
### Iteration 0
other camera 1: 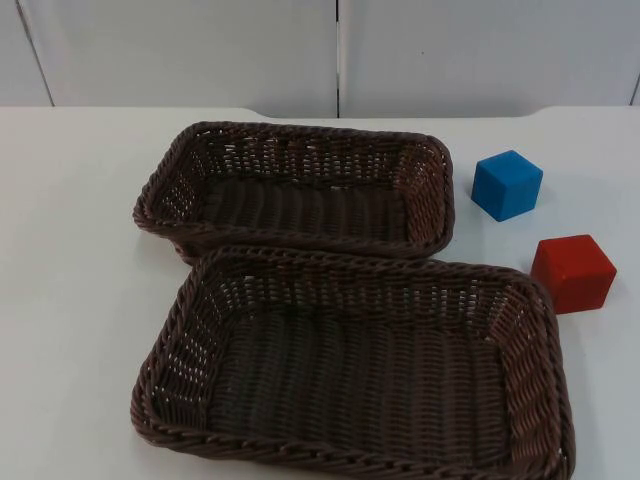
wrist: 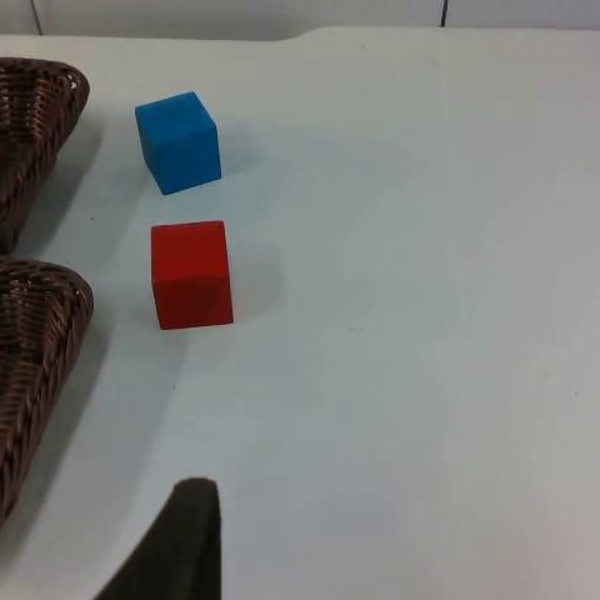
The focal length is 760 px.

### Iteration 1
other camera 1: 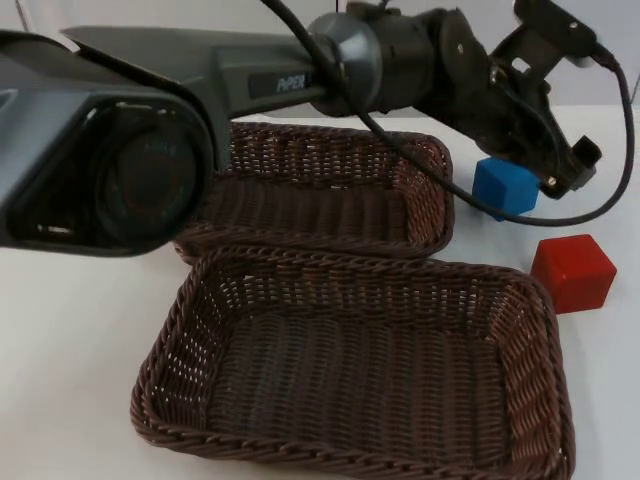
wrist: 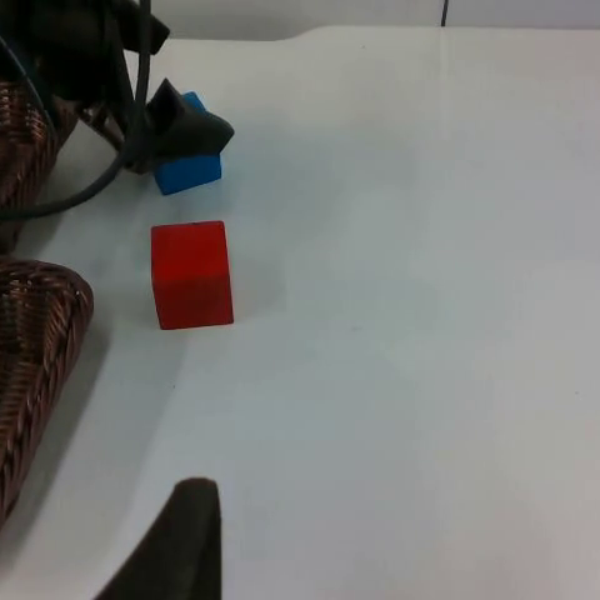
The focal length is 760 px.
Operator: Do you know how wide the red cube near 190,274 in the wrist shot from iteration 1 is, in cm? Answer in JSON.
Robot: {"estimate_cm": 4.8}
